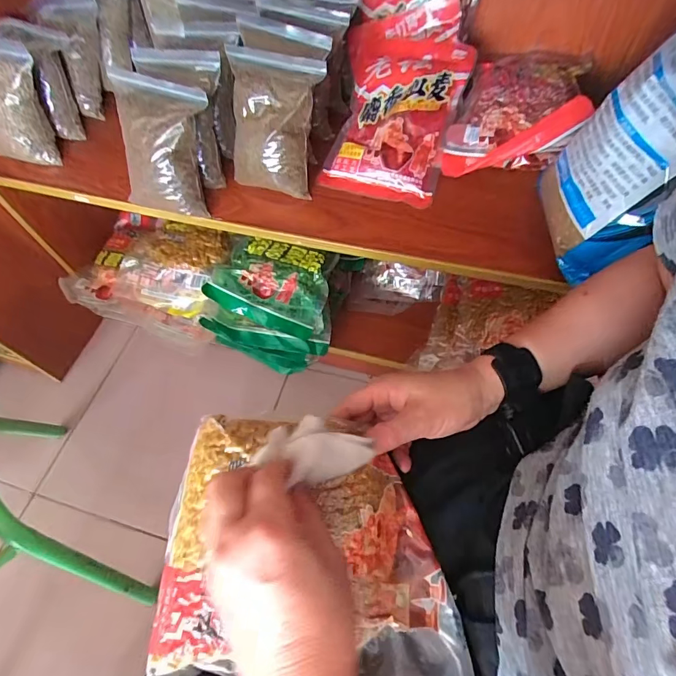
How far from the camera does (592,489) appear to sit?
23.3cm

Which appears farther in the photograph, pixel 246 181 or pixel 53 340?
pixel 53 340

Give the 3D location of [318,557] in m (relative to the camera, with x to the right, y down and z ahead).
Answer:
(-0.011, 0.121, 0.225)

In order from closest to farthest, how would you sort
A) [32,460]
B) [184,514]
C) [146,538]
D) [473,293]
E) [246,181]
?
[184,514], [246,181], [473,293], [146,538], [32,460]

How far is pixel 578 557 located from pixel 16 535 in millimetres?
605

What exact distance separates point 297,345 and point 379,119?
0.376m

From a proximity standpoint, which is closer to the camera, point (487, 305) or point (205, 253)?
point (487, 305)

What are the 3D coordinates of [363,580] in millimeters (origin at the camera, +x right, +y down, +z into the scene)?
(18, 173, 291)

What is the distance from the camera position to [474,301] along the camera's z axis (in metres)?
0.665

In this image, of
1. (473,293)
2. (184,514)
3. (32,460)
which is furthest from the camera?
(32,460)

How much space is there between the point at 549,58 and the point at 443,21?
0.176 meters

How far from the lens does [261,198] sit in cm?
59.9

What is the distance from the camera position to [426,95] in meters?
0.577

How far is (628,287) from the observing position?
1.159 feet

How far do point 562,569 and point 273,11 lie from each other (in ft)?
2.351

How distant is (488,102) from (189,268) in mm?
552

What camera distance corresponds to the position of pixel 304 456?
28.9 cm

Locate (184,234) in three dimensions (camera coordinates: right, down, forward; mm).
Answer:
(-296, -199, 786)

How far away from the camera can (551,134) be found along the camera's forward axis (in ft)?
1.714

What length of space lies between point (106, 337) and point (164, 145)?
0.667 metres

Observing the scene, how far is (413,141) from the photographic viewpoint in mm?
579

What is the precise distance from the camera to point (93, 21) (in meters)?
0.696
